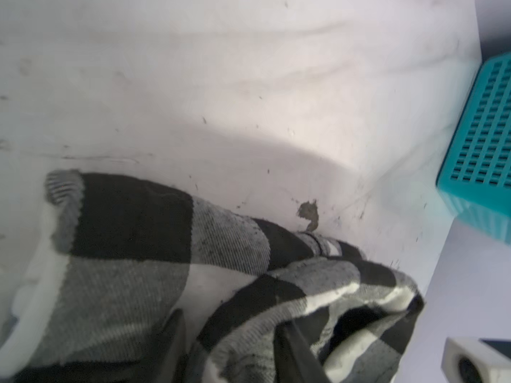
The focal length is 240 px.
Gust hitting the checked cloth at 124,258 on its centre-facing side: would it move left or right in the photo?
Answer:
Left.
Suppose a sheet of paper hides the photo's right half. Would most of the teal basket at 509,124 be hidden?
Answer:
Yes.
